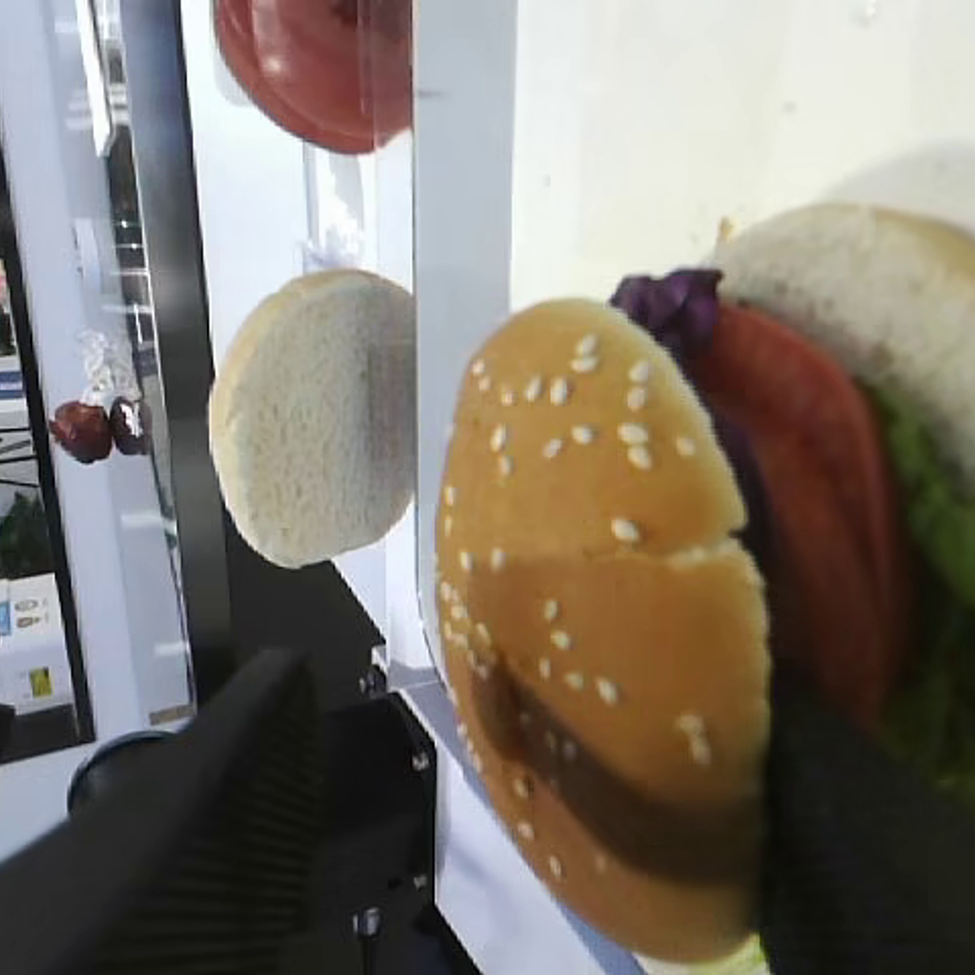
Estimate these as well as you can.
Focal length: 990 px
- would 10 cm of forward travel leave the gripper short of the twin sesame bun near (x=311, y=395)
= yes
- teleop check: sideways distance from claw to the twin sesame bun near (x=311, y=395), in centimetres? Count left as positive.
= +6
